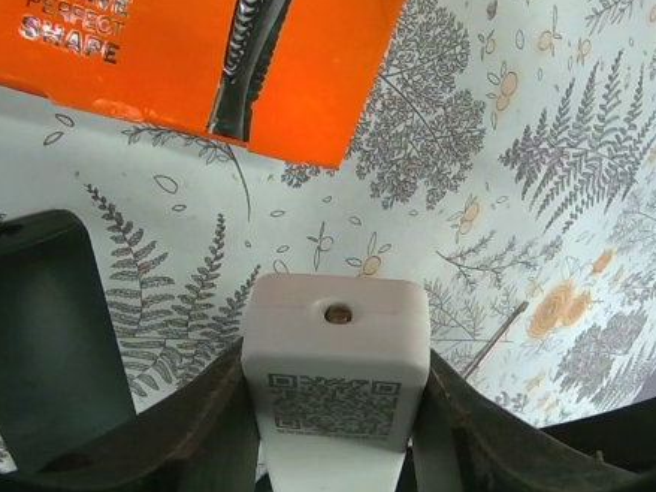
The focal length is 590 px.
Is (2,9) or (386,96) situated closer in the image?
(2,9)

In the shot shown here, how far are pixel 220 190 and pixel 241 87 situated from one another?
46 mm

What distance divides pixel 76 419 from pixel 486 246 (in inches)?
8.14

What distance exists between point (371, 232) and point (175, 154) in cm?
9.4

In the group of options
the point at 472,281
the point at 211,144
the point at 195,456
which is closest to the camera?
the point at 195,456

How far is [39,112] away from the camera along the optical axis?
144 mm

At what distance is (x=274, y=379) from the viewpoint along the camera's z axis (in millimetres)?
114

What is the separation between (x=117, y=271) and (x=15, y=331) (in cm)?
3.5

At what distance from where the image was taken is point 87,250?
0.509 ft

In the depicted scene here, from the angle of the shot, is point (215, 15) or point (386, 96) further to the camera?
point (386, 96)

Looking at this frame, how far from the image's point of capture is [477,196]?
0.274 meters

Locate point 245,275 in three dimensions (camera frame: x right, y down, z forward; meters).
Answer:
(-0.029, 0.011, 0.209)

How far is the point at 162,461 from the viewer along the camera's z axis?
7.4 centimetres

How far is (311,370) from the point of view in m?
0.110

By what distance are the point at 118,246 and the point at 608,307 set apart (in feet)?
1.342

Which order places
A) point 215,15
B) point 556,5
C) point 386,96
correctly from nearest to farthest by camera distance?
point 215,15
point 386,96
point 556,5

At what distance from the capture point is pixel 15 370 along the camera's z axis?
156mm

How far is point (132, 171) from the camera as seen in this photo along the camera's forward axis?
16.5 centimetres

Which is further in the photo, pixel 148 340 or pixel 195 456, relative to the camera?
pixel 148 340

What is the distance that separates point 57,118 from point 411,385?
107 millimetres

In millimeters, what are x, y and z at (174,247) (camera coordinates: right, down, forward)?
(-48, 1, 185)

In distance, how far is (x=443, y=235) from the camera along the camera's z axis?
27.1 centimetres

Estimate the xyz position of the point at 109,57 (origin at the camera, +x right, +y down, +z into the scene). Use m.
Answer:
(-0.045, -0.039, 0.125)
